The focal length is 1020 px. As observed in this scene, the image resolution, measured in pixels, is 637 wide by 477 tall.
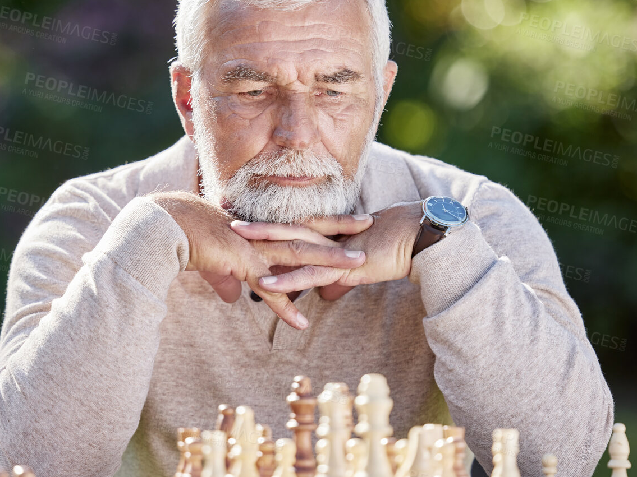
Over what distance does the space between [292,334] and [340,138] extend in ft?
1.92

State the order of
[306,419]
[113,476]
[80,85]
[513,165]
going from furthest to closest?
[80,85] > [513,165] > [113,476] > [306,419]

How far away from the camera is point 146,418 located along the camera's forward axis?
117 inches

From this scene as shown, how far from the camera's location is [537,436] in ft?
8.55

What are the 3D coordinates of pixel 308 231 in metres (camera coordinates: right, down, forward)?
(-0.03, -0.02, 2.67)

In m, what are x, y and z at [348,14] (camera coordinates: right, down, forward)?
(0.08, -0.62, 2.80)

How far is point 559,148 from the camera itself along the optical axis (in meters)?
7.58

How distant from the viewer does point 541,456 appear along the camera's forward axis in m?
2.62

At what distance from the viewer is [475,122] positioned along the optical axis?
7.71 metres

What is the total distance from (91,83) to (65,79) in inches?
10.3

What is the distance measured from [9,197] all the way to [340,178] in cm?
675

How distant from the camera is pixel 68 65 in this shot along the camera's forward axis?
9.14m

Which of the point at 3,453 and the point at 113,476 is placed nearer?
the point at 3,453

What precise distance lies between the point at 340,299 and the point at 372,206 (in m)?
0.32

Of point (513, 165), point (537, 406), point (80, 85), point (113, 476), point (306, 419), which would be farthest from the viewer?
point (80, 85)

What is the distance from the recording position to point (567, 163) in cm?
753

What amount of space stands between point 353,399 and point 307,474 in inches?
28.5

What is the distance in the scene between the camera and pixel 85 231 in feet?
9.76

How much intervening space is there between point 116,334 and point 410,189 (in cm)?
122

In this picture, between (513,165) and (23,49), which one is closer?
(513,165)

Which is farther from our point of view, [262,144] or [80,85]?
[80,85]

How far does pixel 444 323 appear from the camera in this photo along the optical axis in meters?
2.51

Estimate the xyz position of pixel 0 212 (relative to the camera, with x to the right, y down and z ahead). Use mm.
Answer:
(-2867, -237, 9058)
